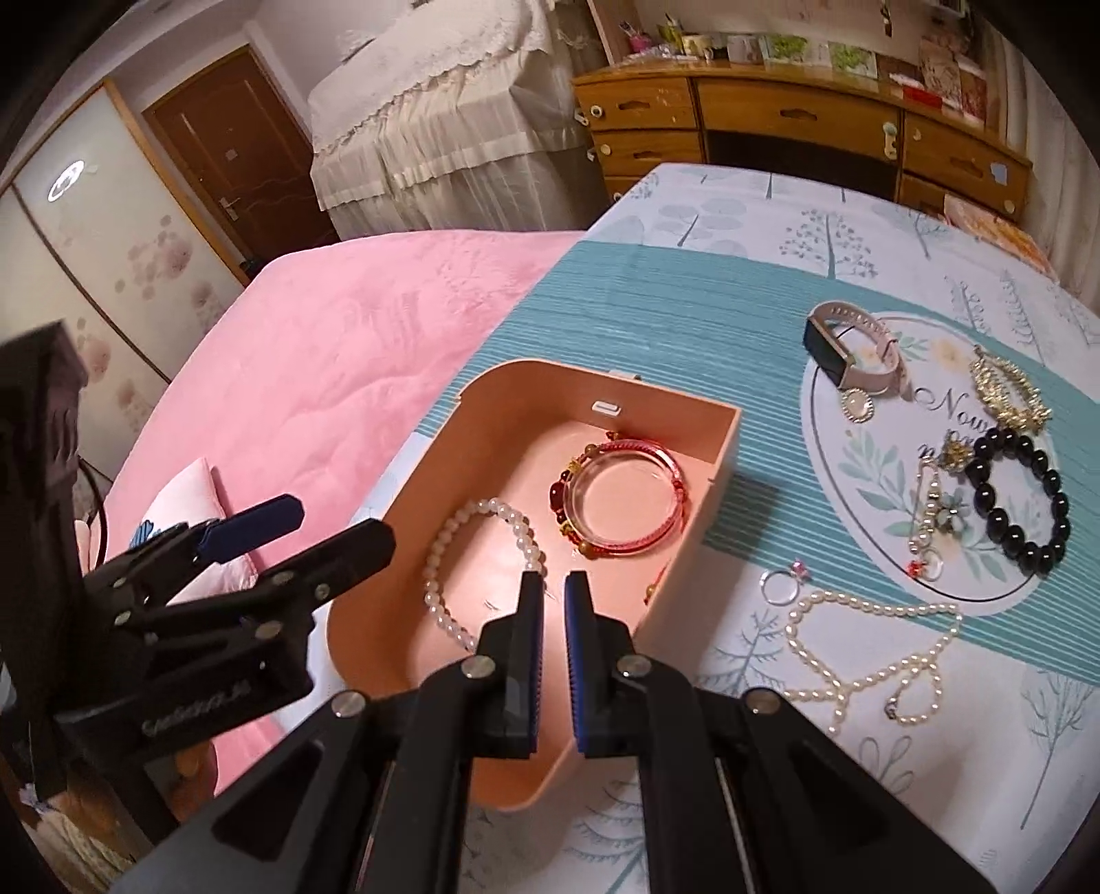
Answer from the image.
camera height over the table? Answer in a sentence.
The camera is at 185 mm.
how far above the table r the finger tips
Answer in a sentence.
I'd estimate 61 mm.
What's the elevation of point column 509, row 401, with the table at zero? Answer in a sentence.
Its height is 26 mm.
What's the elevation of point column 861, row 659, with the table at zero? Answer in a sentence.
It's 0 mm up.
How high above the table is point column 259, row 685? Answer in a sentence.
Its height is 119 mm.
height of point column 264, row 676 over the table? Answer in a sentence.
It's 119 mm up.
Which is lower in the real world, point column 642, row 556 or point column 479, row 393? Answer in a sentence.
It's point column 642, row 556.
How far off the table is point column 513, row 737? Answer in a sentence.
It's 115 mm up.
